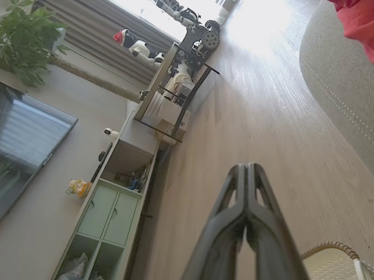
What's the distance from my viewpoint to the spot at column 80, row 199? ~2.26 m
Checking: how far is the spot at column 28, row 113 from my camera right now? ~2.60 m
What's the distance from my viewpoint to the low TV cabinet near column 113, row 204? ~1.94 m
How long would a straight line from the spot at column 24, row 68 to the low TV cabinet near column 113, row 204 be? ~1.83 m
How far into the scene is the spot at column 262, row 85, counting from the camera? ~1.35 m
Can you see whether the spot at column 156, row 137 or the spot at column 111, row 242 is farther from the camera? the spot at column 156, row 137
